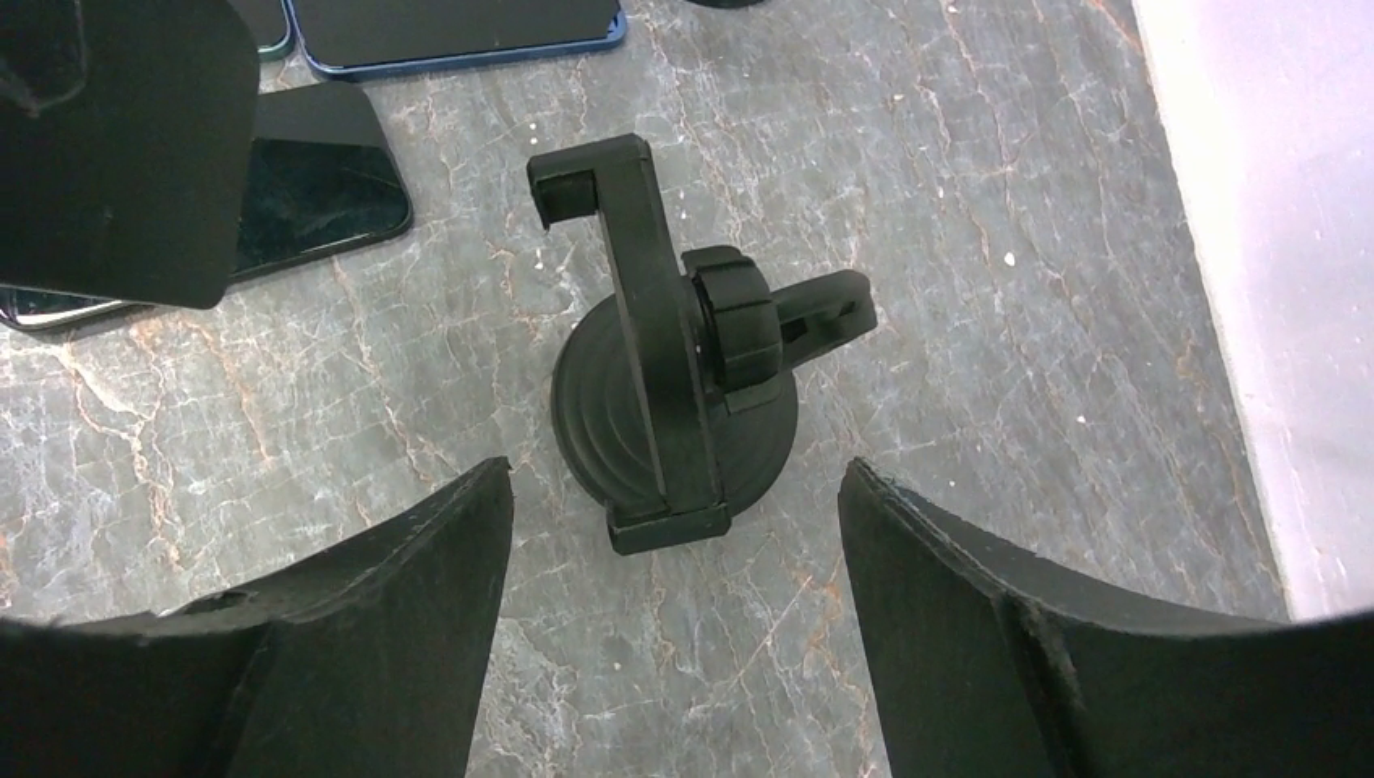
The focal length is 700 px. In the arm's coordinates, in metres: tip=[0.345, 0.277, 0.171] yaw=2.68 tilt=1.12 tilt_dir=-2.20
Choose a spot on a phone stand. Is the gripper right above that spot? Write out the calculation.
Phone stand: at (674, 388)
Going straight down, the gripper lands at: (676, 470)
Error right in the image ≈ -0.009 m
Error up in the image ≈ 0.012 m
Image right, in the arm's axes = (cos(yaw), sin(yaw)) = (cos(2.68), sin(2.68)) = (-0.895, 0.445)
Image up, in the arm's axes = (-sin(yaw), cos(yaw)) = (-0.445, -0.895)
Move = error right · image right + error up · image up = -0.009 · (-0.895, 0.445) + 0.012 · (-0.445, -0.895) = (0.003, -0.015) m
New position = tip + move = (0.345, 0.277) + (0.003, -0.015) = (0.348, 0.262) m
Distance to move = √(0.003² + (-0.015)²) = 0.015 m
Lined up (within 0.02 m)? 0.015 < 0.02, so yes
